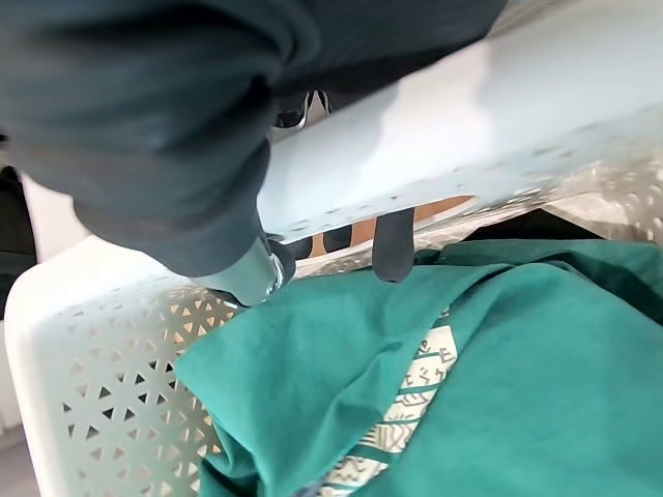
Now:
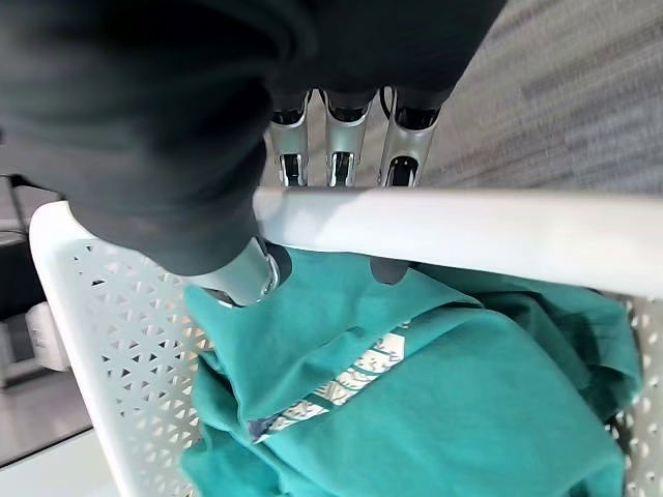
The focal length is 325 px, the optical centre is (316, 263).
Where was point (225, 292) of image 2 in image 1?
on the gripper
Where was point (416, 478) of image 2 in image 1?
out of view
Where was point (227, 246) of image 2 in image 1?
on the gripper
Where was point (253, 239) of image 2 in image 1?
on the gripper
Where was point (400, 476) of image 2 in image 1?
out of view
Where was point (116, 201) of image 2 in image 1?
on the gripper
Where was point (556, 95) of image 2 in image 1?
out of view
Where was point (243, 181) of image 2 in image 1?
on the gripper
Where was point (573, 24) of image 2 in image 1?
out of view
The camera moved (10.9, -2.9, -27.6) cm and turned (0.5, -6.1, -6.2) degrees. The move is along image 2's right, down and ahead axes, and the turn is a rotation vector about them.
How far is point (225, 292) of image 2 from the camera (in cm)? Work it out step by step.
In image 1: it moves with the camera, so can't triangulate
Estimated depth ≈ 8.8 cm
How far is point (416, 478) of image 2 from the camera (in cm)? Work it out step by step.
In image 1: out of view, so can't triangulate
Estimated depth ≈ 14.8 cm
